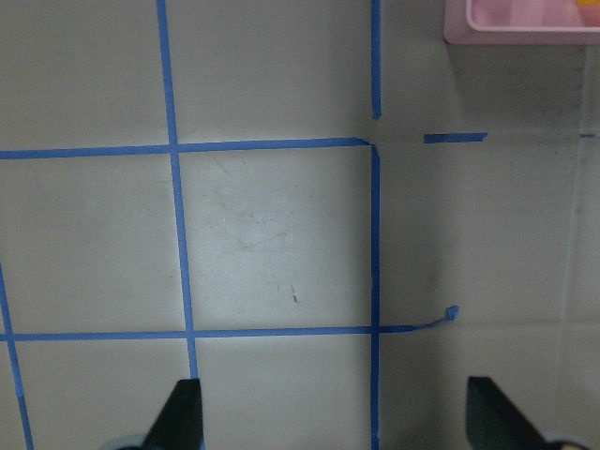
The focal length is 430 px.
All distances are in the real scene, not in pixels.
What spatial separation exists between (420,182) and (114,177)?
368 millimetres

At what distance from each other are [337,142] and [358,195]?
0.222 ft

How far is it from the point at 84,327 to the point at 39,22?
1.222 ft

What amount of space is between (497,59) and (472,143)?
0.096m

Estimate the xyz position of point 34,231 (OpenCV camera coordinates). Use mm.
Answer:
(-337, 9, 540)

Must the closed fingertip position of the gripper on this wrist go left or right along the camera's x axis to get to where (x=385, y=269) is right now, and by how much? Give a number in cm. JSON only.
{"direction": "right", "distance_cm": 9.0}

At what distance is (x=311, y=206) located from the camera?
1.731ft

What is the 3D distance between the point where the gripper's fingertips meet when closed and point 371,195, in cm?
38.1

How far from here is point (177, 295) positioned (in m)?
0.555

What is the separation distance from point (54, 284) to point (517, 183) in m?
0.590

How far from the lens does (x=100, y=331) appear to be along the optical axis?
568 millimetres

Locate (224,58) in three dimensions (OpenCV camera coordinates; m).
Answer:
(-0.091, -0.189, 0.494)

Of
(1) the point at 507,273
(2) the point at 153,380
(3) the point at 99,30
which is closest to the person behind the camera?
(3) the point at 99,30

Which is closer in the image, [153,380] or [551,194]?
[551,194]

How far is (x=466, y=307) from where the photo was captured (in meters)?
0.552

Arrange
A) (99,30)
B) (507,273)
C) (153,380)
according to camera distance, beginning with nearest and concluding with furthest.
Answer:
(99,30) → (507,273) → (153,380)

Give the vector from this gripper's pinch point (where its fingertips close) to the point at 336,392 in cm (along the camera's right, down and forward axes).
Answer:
(3.1, 16.6, 41.9)

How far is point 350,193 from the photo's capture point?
52.3 centimetres

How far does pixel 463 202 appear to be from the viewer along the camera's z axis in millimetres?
523

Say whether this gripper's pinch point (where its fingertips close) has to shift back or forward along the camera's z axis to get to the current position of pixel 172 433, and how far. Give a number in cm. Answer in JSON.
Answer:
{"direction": "back", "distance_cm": 4.7}

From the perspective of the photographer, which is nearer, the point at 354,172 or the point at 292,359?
the point at 354,172

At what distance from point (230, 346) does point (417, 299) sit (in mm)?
250

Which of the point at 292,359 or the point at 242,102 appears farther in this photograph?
the point at 292,359

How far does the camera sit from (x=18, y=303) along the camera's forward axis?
1.839 feet

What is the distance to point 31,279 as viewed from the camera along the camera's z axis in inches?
21.80

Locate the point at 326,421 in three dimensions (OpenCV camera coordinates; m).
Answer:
(0.031, 0.268, 0.589)

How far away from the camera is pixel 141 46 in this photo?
0.493 m
